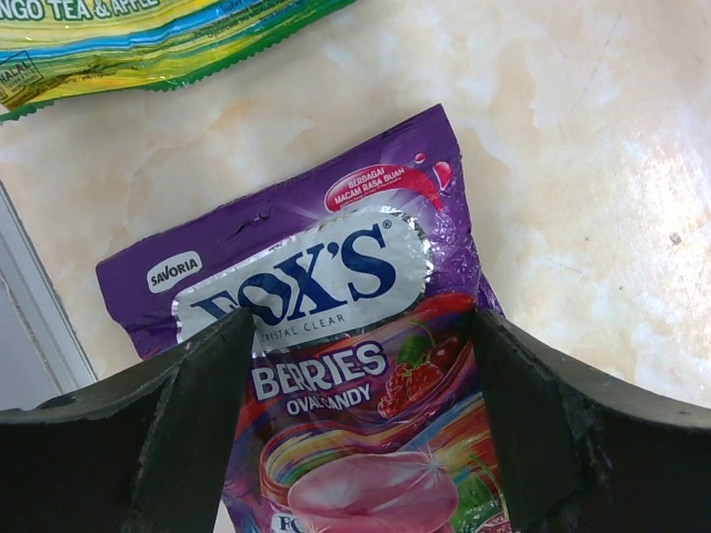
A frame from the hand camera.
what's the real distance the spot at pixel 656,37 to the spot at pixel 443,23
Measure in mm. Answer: roughly 62 mm
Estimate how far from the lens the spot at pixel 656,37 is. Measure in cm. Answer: roughly 12.6 cm
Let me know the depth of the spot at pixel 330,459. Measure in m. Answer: roughly 0.130 m
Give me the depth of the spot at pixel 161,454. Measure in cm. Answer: roughly 8.3 cm
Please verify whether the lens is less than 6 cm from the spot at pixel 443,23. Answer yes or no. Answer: no
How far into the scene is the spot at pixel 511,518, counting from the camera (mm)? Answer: roughly 112 mm
